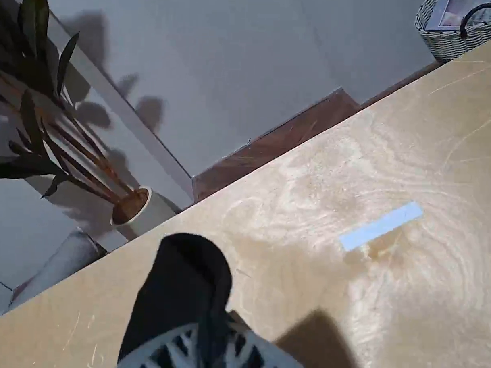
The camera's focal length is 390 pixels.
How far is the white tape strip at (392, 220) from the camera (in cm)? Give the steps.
True size ≈ 4.5 cm
Opposite edges: (341, 245), (421, 207)
Size in pixels = √((421 − 341)² + (245 − 207)²) = 89 px
Depth = focal length × true size / size in pixels = 390 × 4.5 / 89 = 19.7 cm
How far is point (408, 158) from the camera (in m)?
0.219
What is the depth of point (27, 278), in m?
2.201
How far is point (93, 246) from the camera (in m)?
1.855
